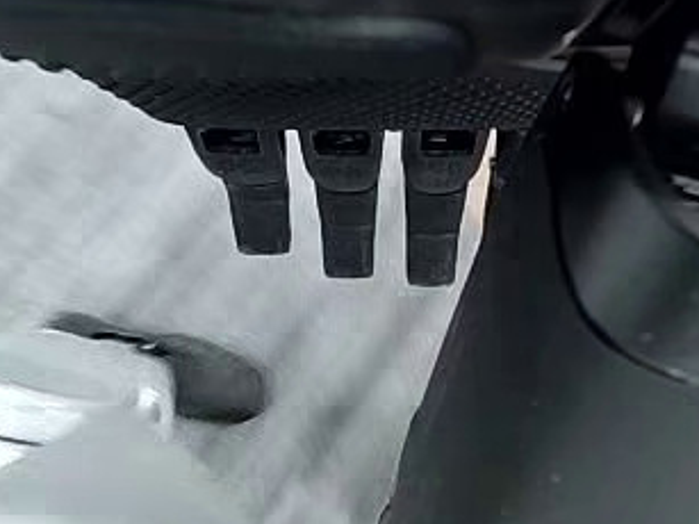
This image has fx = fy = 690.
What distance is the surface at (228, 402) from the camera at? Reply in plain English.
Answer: Relative to the camera, the surface at (228, 402) sits at a depth of 57 cm.
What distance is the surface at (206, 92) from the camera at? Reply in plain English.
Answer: Relative to the camera, the surface at (206, 92) sits at a depth of 9 cm.
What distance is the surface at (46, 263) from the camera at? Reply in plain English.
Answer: Relative to the camera, the surface at (46, 263) sits at a depth of 59 cm.
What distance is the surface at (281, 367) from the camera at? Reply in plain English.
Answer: Relative to the camera, the surface at (281, 367) sits at a depth of 65 cm.
